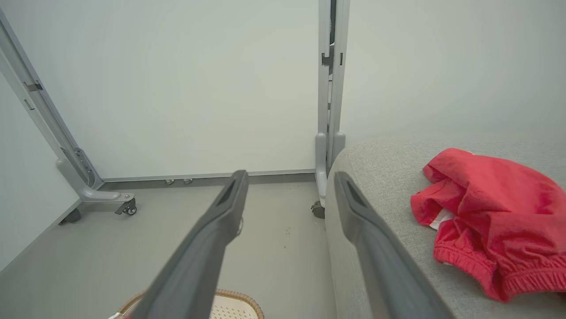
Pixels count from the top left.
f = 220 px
Given 40 cm, is point (258, 190) nearer the camera than that?
=> No.
Compute the depth of point (140, 79) in camera coordinates. [cm]
=> 70.7 cm.
Say the depth of point (443, 56). [cm]
=> 64.1 cm.
